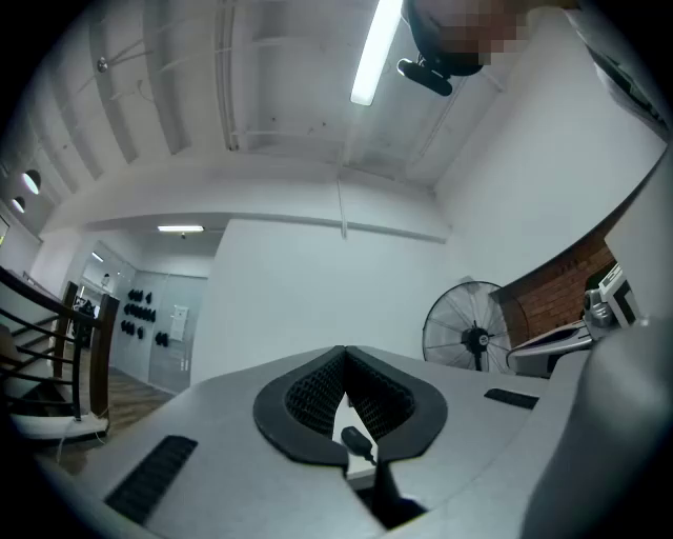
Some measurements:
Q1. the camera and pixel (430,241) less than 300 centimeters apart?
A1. Yes

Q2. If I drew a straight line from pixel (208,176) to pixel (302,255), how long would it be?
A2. 163 centimeters

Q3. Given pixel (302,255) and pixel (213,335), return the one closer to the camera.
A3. Pixel (213,335)

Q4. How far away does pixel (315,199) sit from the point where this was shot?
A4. 151 centimeters

